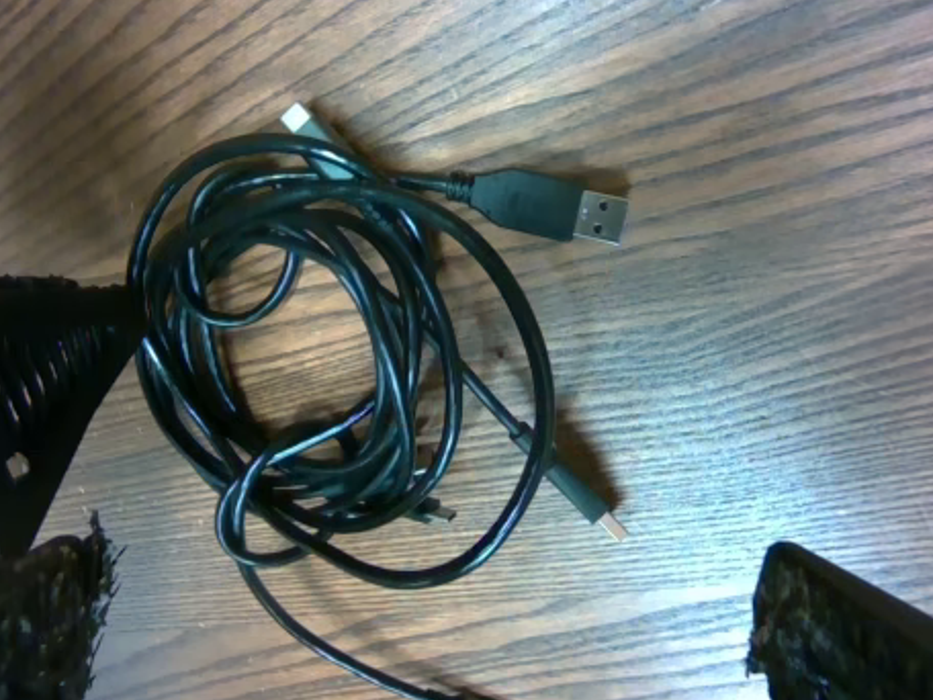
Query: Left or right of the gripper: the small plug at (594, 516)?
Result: right
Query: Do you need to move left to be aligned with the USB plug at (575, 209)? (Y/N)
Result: N
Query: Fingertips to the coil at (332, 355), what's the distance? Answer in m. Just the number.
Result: 0.132
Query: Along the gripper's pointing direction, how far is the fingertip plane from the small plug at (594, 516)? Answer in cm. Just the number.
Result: 8.6
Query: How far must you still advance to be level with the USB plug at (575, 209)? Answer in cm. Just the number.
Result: 9.6
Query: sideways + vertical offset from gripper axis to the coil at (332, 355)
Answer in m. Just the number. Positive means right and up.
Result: (-0.035, -0.028)
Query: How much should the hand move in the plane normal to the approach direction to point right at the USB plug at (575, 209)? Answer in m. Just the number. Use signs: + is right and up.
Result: (0.035, 0.029)
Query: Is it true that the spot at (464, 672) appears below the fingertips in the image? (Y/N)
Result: Y
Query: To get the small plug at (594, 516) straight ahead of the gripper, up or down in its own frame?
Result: down
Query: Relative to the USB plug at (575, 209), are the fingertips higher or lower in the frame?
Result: lower
